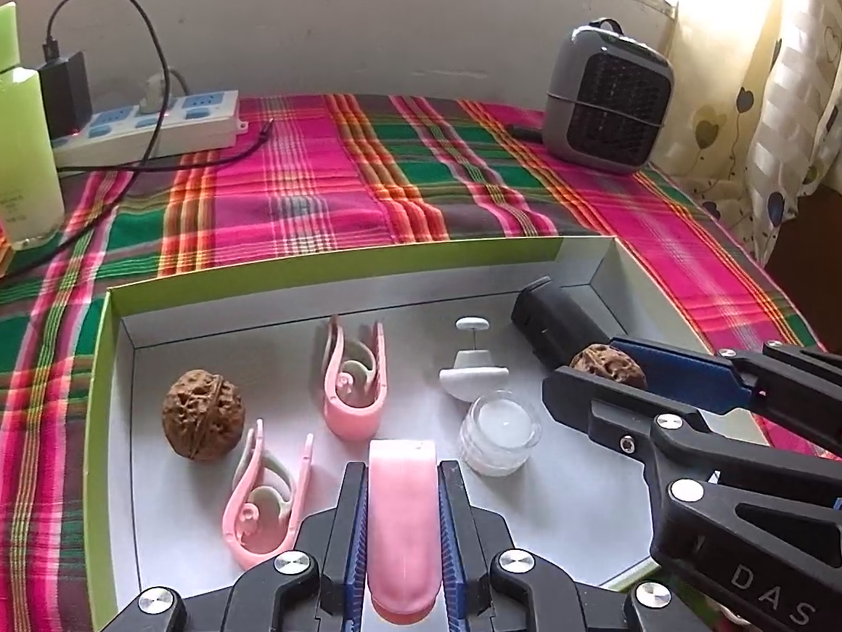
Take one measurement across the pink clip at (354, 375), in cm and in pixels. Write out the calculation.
Actual span: about 3.8 cm
Opposite edges: (353, 440), (355, 340)
Span in the image = sqrt((355 - 353)^2 + (440 - 340)^2) = 100 px
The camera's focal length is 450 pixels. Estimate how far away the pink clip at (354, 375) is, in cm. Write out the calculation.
Depth = focal length * actual span / span in the image = 450 * 3.8 / 100 = 17.1 cm
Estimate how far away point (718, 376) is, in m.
0.119
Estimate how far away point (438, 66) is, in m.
0.466
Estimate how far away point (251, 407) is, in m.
0.159
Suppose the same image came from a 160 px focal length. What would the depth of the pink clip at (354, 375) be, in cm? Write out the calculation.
Depth = focal length * actual span / span in the image = 160 * 3.8 / 100 = 6.1 cm
